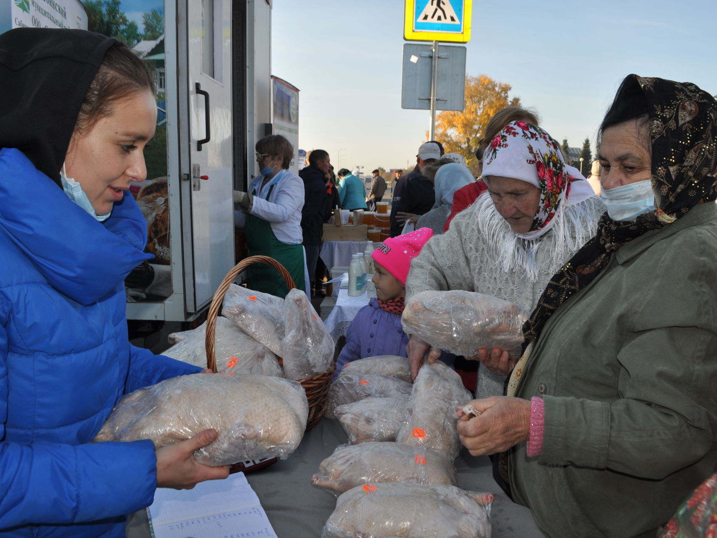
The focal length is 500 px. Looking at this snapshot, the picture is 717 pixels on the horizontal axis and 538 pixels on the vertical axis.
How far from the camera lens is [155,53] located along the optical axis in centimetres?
359

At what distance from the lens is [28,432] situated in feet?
3.39

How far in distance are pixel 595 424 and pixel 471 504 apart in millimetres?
437

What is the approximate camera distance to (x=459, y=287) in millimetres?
2362

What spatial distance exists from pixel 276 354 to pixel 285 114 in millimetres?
6661

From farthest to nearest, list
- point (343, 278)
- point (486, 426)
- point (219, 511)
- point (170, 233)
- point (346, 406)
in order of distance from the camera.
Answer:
point (343, 278)
point (170, 233)
point (346, 406)
point (219, 511)
point (486, 426)

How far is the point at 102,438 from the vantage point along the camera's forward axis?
124cm

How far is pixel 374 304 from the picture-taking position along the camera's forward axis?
3.12 metres

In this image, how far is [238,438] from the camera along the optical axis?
1.29 metres

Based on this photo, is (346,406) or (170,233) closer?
(346,406)

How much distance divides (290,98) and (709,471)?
8.21m

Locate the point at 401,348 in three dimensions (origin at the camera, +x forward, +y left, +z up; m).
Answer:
(2.92, -0.25, -0.46)

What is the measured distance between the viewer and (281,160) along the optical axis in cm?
569

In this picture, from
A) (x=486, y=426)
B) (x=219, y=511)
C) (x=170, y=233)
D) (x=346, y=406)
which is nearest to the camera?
(x=486, y=426)

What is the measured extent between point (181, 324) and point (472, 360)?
2912mm

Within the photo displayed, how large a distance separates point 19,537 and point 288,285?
1487 mm

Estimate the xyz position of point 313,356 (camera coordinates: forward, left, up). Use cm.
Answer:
(213, 19, -37)

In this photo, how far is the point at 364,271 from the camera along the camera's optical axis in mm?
4437

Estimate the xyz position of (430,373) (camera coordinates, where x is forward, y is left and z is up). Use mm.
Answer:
(1994, -285, -414)

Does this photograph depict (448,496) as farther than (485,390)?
No

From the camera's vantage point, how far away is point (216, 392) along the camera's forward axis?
136 cm

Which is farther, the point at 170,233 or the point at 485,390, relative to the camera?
the point at 170,233

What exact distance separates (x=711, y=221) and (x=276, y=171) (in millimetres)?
4914
